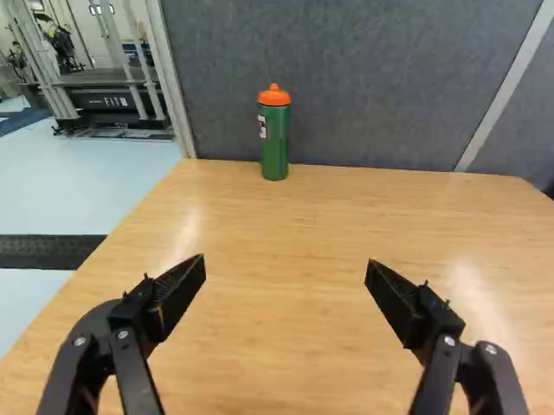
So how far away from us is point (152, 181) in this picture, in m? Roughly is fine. The distance between the lens and point (152, 181) is 1.81 m.
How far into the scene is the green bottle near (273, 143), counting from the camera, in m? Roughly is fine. The green bottle near (273, 143) lies at roughly 0.49 m from the camera.
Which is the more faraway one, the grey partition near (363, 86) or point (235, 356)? For the grey partition near (363, 86) versus point (235, 356), the deeper object is the grey partition near (363, 86).
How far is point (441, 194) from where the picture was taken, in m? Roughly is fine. Point (441, 194) sits 0.54 m from the camera.
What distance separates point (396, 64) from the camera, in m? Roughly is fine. Measured from the camera, point (396, 64) is 0.49 m away.
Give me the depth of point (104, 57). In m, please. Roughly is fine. Seen from the camera, point (104, 57) lies at a depth of 4.85 m.
